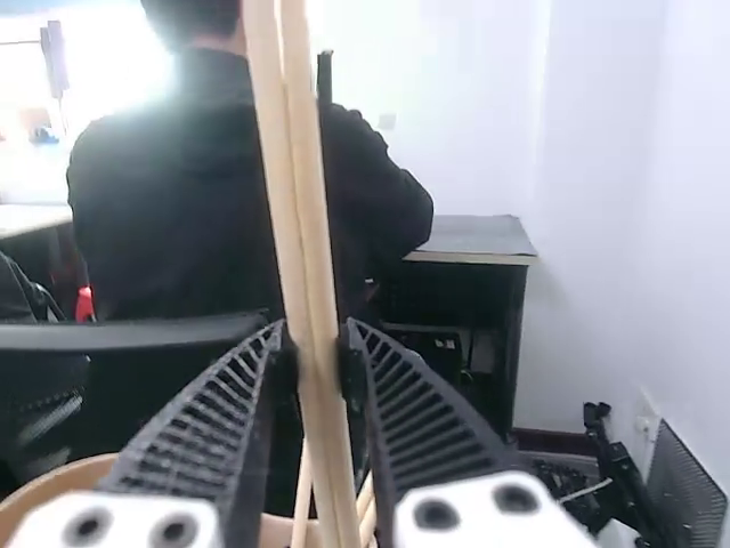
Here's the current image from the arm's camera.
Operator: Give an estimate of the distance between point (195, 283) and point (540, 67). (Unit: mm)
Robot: about 1015 mm
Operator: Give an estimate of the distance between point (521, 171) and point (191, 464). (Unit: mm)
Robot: about 1267 mm
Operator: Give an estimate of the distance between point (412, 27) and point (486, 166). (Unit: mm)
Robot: about 372 mm
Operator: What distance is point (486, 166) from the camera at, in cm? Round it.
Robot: about 128 cm
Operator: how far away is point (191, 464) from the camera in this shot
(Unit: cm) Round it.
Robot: about 9 cm
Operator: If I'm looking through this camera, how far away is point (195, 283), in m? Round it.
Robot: about 0.51 m
